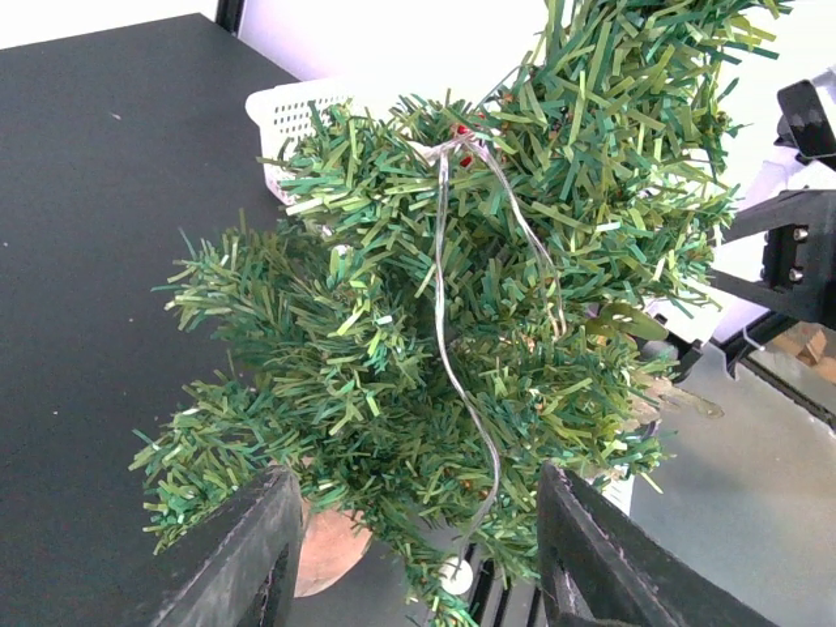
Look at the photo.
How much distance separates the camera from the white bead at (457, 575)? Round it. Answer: ~9 in.
